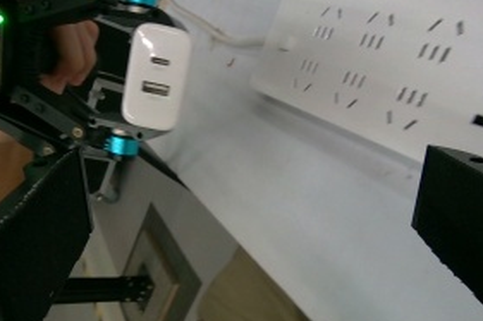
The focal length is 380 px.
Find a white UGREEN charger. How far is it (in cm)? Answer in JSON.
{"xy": [160, 42], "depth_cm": 16.7}
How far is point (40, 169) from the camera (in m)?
0.08
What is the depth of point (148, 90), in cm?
17.3
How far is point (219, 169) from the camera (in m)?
0.39
